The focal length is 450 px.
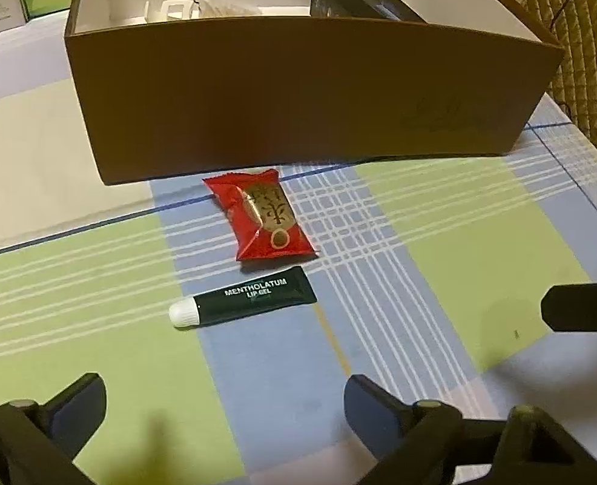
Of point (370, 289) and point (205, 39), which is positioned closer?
point (205, 39)

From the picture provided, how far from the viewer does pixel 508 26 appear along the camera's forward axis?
0.337 m

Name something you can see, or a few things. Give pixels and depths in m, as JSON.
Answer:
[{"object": "green lip gel tube", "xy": [247, 301], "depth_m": 0.253}, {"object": "brown cardboard box", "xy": [314, 98], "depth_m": 0.279}, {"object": "red snack packet", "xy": [264, 217], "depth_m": 0.268}, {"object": "tabletop", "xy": [23, 262], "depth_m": 0.251}]

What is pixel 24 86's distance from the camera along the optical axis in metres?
0.346

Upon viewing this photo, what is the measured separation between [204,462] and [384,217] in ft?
0.658

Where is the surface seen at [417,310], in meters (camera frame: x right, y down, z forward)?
(0.076, 0.042, 0.277)

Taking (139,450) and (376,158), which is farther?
(376,158)

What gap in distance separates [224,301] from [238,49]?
5.55 inches

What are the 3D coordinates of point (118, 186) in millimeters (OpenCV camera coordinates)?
(-123, -41, 296)

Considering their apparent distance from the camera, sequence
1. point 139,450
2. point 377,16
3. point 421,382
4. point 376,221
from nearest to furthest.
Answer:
1. point 139,450
2. point 421,382
3. point 376,221
4. point 377,16

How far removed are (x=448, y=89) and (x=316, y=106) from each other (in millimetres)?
98

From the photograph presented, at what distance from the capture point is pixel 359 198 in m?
0.324

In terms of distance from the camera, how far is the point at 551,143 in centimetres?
41.5

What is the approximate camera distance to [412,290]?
0.935 ft

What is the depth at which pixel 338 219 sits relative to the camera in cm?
30.9

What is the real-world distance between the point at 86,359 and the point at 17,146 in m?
0.195

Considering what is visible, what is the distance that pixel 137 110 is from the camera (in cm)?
24.9

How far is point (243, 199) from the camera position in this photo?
0.905 feet
